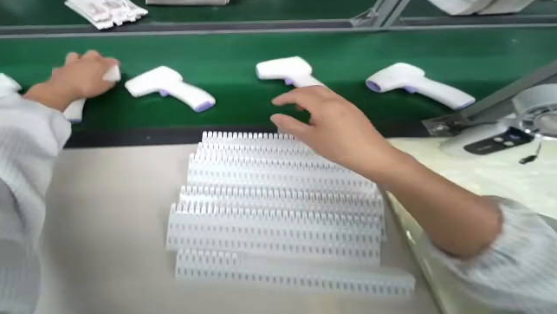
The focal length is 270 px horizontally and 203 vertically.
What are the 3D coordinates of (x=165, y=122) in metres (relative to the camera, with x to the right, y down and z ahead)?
(-0.177, -0.067, 0.399)

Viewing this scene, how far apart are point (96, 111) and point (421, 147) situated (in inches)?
19.71

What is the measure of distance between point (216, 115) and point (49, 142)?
23.3 centimetres

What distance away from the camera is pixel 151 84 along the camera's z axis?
1.282 feet

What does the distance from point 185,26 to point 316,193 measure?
1.672 ft

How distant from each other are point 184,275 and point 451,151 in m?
0.39

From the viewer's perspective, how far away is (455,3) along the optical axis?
61.1cm

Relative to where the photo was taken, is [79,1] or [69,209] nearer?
[69,209]

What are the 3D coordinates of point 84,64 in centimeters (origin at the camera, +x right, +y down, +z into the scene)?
(-28.6, -17.5, 32.6)

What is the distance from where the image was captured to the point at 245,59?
1.794ft

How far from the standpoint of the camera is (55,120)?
24.0 centimetres

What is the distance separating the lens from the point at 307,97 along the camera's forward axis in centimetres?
29.5

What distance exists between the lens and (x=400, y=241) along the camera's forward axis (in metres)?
0.38

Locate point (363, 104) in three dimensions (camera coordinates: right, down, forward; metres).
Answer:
(0.157, -0.133, 0.535)

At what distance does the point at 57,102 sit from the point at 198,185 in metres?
0.22

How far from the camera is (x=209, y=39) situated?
1.712 ft

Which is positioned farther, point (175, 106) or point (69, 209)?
point (175, 106)

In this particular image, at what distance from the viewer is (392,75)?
1.570 ft

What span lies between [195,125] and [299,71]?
217mm

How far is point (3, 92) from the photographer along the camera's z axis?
339mm
